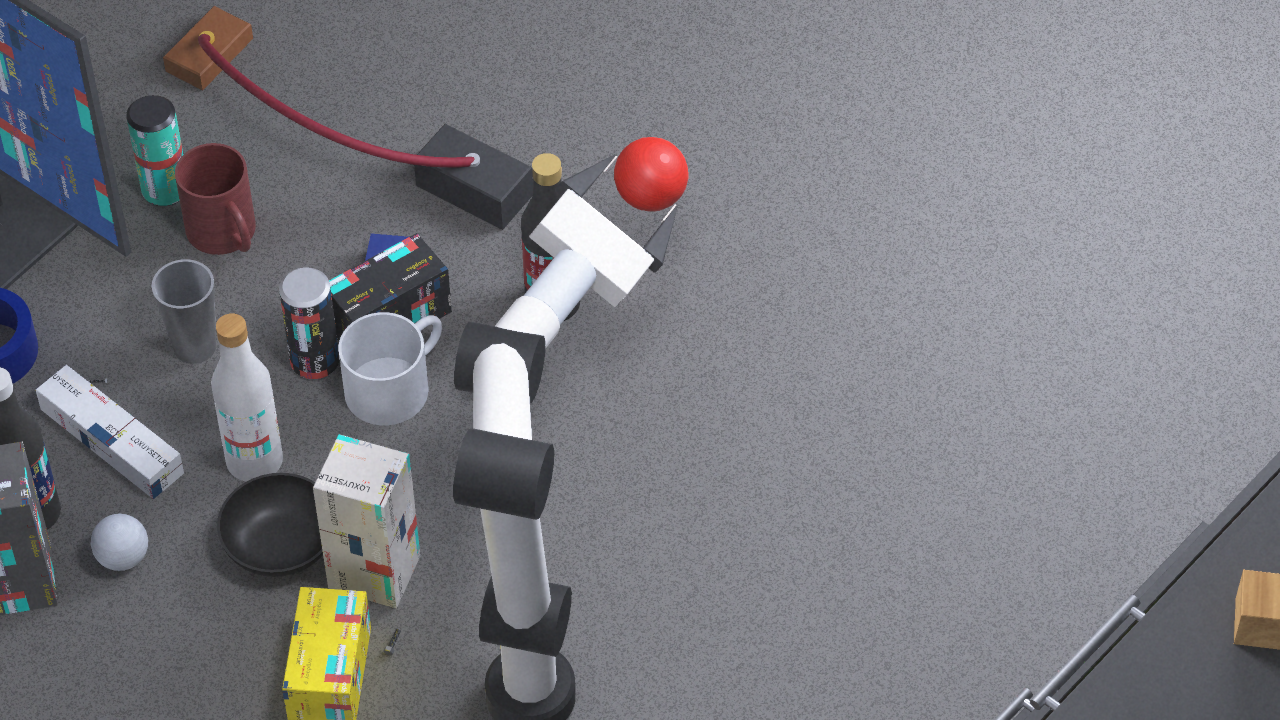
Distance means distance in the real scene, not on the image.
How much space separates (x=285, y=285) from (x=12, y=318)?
0.330m

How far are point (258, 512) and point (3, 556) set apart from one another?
0.278 metres

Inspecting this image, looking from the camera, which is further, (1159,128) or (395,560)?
(1159,128)

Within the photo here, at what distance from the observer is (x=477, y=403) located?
300.2 centimetres

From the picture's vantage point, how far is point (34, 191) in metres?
3.432

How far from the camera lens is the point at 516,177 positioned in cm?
356.8

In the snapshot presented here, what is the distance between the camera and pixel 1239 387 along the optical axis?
11.338 feet

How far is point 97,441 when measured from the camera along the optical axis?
338.4 cm

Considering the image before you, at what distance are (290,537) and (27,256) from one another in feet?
1.578

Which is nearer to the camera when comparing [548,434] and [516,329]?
[516,329]

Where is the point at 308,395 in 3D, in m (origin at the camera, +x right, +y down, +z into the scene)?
(-0.353, 0.038, 3.457)

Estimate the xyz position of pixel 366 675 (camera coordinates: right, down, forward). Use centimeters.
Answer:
(-27.4, 31.6, 324.9)

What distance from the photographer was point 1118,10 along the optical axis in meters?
3.781

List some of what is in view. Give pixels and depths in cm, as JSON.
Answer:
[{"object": "bottle", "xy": [244, 404], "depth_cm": 328.0}, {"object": "cup", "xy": [187, 308], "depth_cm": 339.0}]

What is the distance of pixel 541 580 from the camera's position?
9.874ft

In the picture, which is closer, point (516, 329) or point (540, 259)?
point (516, 329)

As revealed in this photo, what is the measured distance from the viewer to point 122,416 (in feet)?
11.139

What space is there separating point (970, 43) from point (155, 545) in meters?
1.120
